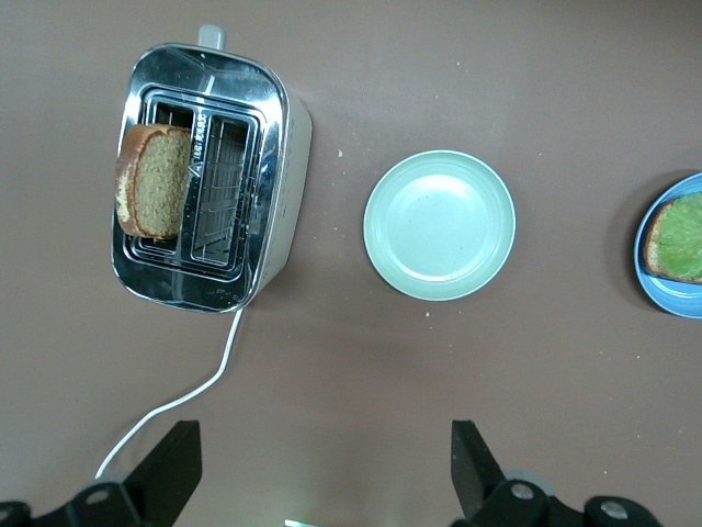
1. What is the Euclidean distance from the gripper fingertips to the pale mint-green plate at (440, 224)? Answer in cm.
44 cm
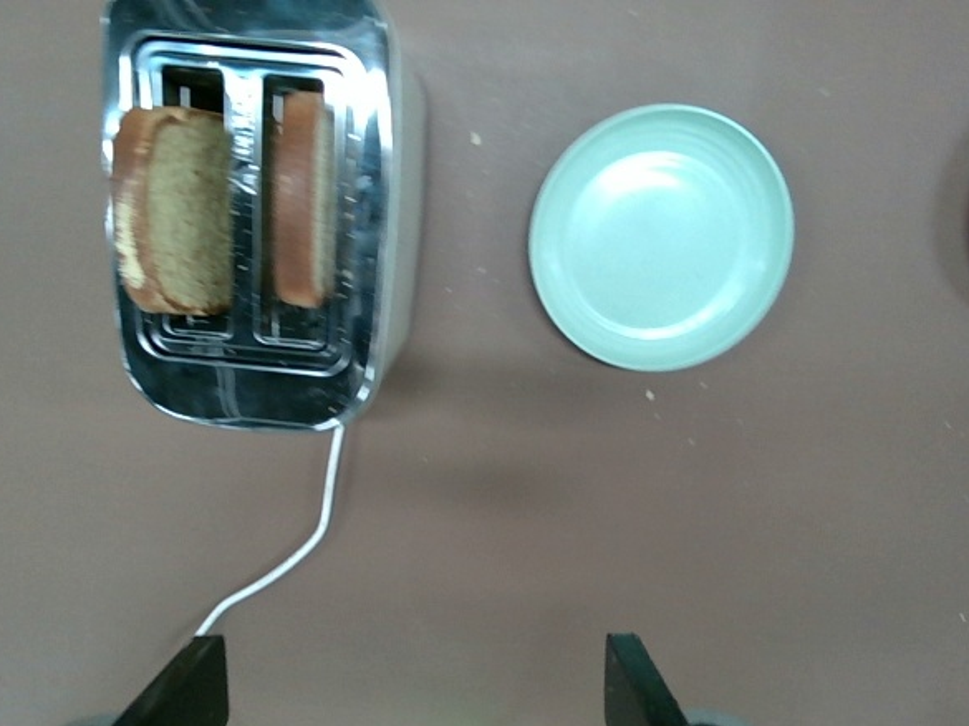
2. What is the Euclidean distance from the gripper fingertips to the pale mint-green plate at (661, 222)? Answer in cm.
43 cm
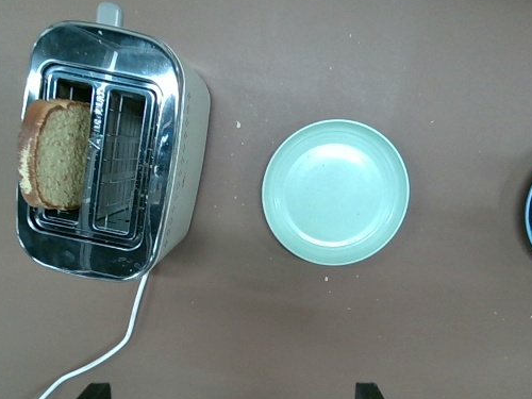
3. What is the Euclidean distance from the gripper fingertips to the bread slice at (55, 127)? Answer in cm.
32 cm
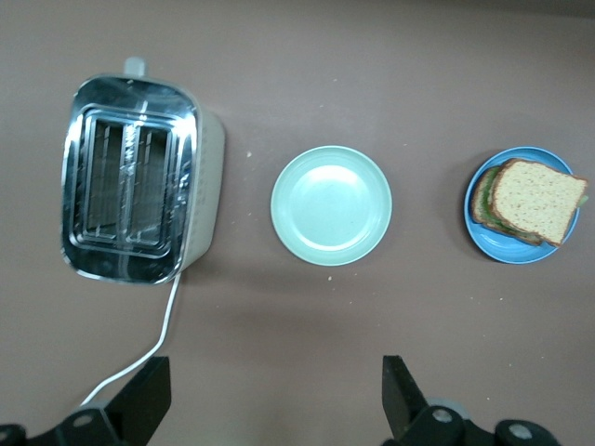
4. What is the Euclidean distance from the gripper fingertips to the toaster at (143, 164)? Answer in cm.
36 cm
